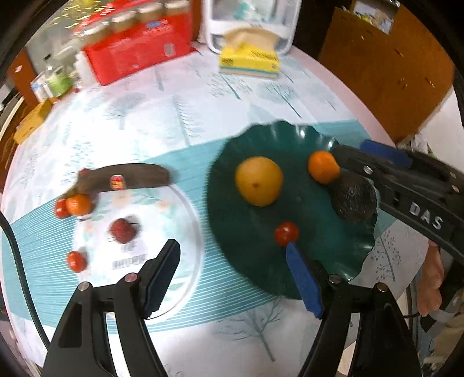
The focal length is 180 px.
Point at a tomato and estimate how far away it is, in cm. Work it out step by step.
Pixel: (287, 232)
Edges: (275, 239), (298, 227)
Span in pixels = sqrt((298 - 275)^2 + (239 - 227)^2) = 26 px
Real span ≈ 2.8 cm
Distance from the camera = focal length * real span / span in pixels = 180 * 2.8 / 26 = 19.4 cm
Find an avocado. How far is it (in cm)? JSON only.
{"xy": [353, 199], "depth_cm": 17.7}
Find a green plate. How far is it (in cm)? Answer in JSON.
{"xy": [242, 228], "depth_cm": 19.7}
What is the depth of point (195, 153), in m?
0.246
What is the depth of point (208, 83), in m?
0.318
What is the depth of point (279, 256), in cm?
19.0
